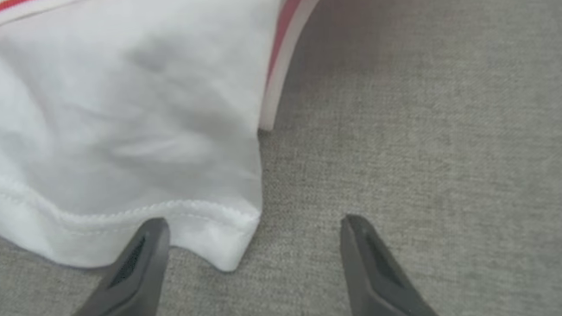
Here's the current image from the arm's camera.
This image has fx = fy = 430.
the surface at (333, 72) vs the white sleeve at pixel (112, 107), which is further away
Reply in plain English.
The surface at (333, 72) is further.
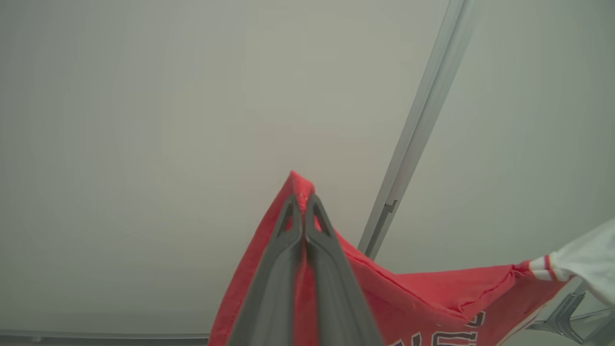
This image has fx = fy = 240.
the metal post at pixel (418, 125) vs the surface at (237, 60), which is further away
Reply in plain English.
The metal post at pixel (418, 125) is further.
